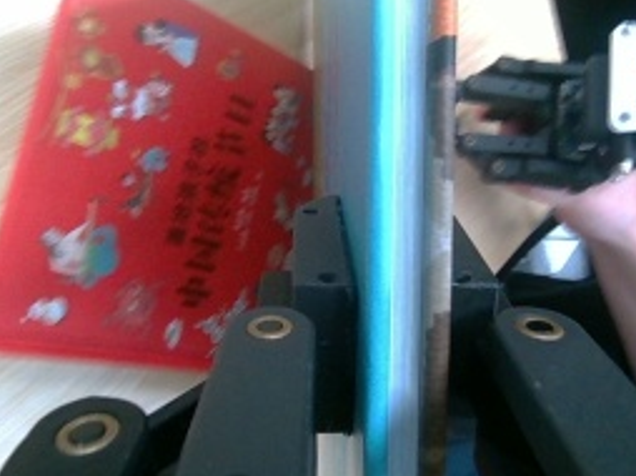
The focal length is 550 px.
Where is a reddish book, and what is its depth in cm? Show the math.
Location: (161, 184)
Edge pixels: (112, 359), (210, 11)
Size in the image = √((210 − 112)² + (359 − 11)²) = 362 px
Actual size ≈ 17.3 cm
Depth = focal length × actual size ÷ size in the image = 550 × 17.3 ÷ 362 = 26.3 cm
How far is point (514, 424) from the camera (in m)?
0.071
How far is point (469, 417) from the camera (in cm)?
8.1
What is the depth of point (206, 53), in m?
0.268
